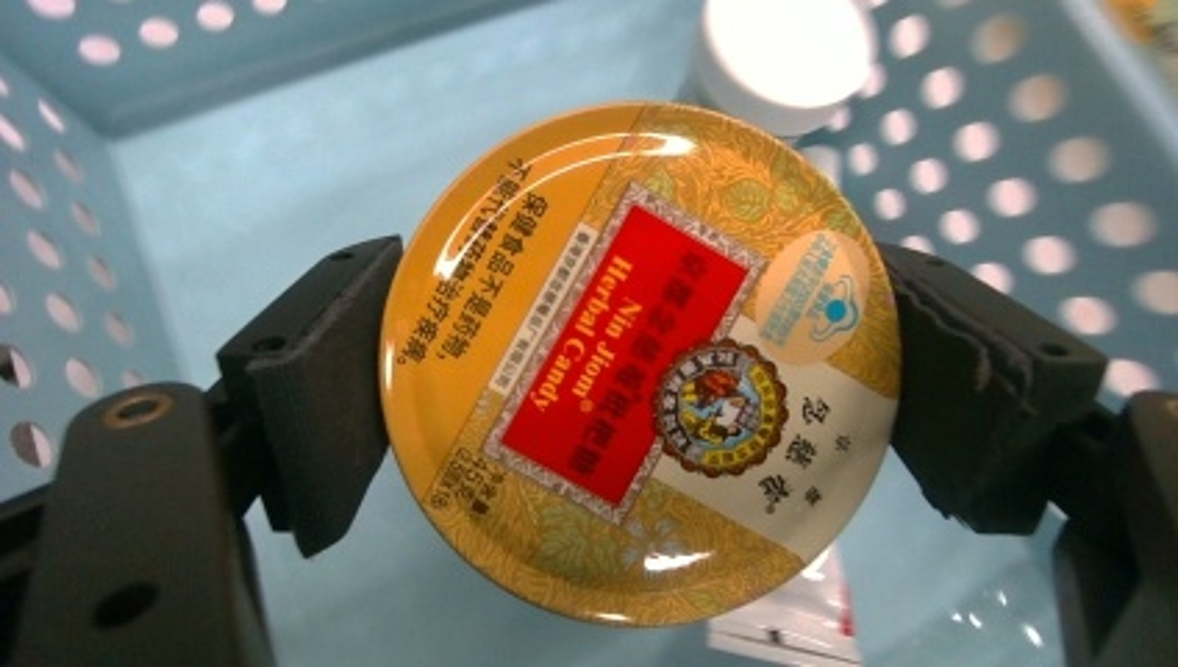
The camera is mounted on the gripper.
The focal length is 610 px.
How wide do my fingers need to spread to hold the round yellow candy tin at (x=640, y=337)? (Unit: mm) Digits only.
63

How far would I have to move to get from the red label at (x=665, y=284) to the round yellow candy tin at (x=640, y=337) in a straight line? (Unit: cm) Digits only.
0.7

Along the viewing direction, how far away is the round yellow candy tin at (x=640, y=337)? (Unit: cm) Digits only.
7.3

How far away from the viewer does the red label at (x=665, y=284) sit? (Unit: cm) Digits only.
7.3

